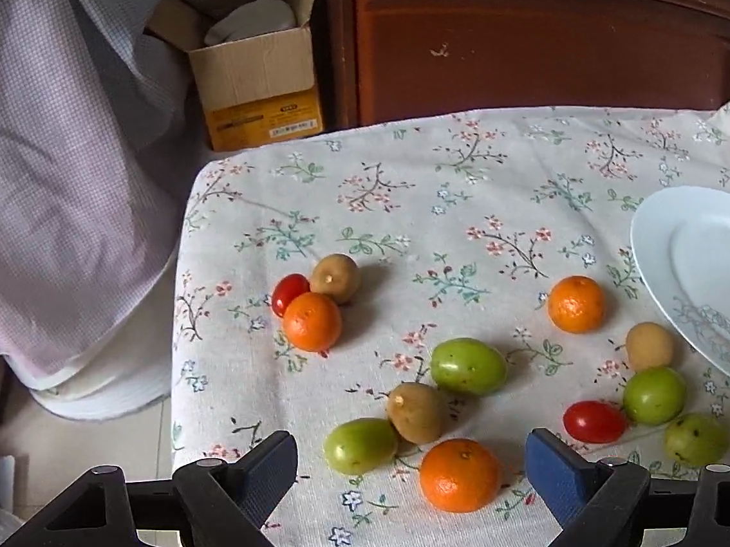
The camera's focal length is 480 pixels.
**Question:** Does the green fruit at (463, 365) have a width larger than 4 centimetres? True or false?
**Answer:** False.

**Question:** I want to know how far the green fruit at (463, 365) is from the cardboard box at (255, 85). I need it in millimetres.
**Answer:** Approximately 383 millimetres.

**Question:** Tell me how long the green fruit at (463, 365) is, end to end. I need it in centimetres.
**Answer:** Approximately 3.6 centimetres.

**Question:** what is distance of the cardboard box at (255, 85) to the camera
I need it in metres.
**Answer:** Approximately 0.430 metres.

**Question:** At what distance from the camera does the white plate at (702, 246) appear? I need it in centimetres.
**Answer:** Approximately 30.3 centimetres.

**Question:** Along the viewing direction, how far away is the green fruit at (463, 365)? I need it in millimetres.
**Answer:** Approximately 217 millimetres.

